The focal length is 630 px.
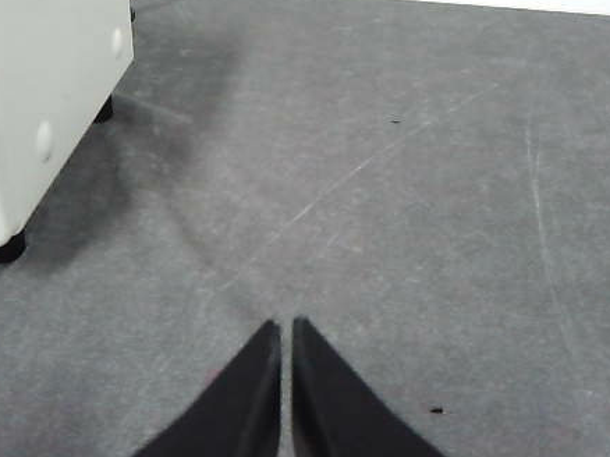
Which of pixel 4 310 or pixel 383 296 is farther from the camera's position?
pixel 383 296

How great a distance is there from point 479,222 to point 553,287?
5.6cm

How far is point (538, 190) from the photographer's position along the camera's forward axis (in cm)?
39.0

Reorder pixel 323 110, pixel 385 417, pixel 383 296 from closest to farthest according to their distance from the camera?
pixel 385 417 < pixel 383 296 < pixel 323 110

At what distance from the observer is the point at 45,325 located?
0.882ft

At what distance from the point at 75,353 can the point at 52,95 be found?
0.387ft

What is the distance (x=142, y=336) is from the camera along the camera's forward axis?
270 millimetres

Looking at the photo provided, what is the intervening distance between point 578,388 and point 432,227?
11.2 centimetres

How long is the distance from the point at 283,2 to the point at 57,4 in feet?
1.287

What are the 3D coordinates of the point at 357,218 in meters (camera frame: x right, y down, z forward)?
(0.029, -0.006, 0.350)

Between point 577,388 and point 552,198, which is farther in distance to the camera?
point 552,198

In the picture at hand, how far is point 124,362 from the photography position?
257mm

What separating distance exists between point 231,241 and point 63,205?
0.095m

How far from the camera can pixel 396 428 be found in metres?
0.083

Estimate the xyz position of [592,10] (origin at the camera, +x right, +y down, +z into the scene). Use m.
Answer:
(0.303, -0.231, 0.664)

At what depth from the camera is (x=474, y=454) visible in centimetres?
24.1

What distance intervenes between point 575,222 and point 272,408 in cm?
30.9

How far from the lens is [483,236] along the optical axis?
34.7 centimetres

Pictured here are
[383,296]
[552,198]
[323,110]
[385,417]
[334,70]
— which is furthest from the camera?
[334,70]

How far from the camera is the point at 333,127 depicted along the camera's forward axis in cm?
43.1

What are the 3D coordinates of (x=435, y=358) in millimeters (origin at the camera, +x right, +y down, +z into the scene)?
(56, 56, 276)

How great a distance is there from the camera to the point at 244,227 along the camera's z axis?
0.334 meters
